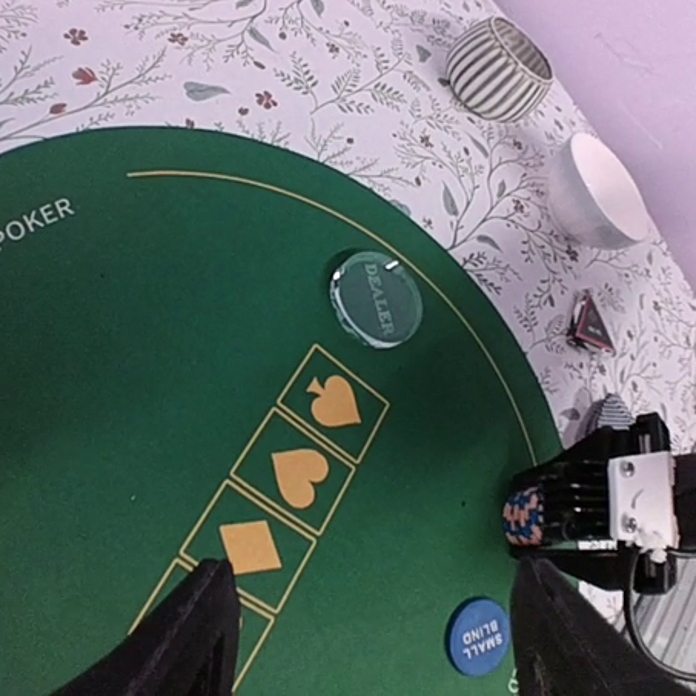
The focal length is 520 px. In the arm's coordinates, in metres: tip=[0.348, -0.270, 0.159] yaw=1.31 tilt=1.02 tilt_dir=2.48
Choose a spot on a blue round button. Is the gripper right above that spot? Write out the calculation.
Blue round button: at (478, 635)
Going straight down, the gripper lands at: (195, 563)
Gap right in the image ~ 0.165 m
Gap up in the image ~ -0.042 m
Image right, in the arm's axes = (cos(yaw), sin(yaw)) = (cos(1.31), sin(1.31)) = (0.258, 0.966)
Image up, in the arm's axes = (-sin(yaw), cos(yaw)) = (-0.966, 0.258)
Move = gap right * image right + gap up * image up = 0.165 * (0.258, 0.966) + (-0.042) * (-0.966, 0.258) = (0.083, 0.149) m
Goal = tip + move = (0.348, -0.270) + (0.083, 0.149) = (0.431, -0.121) m
Distance to move = sqrt(0.083**2 + 0.149**2) = 0.171 m
Lined up (within 0.02 m)? 0.171 >= 0.02, so no
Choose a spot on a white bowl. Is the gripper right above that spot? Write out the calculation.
White bowl: at (598, 208)
Going straight down, the gripper lands at: (195, 563)
Gap right in the image ~ 0.278 m
Gap up in the image ~ 0.274 m
Image right, in the arm's axes = (cos(yaw), sin(yaw)) = (cos(1.31), sin(1.31)) = (0.258, 0.966)
Image up, in the arm's axes = (-sin(yaw), cos(yaw)) = (-0.966, 0.258)
Move = gap right * image right + gap up * image up = 0.278 * (0.258, 0.966) + 0.274 * (-0.966, 0.258) = (-0.193, 0.339) m
Goal = tip + move = (0.348, -0.270) + (-0.193, 0.339) = (0.155, 0.069) m
Distance to move = sqrt((-0.193)**2 + 0.339**2) = 0.390 m
Lined up (within 0.02 m)? 0.390 >= 0.02, so no
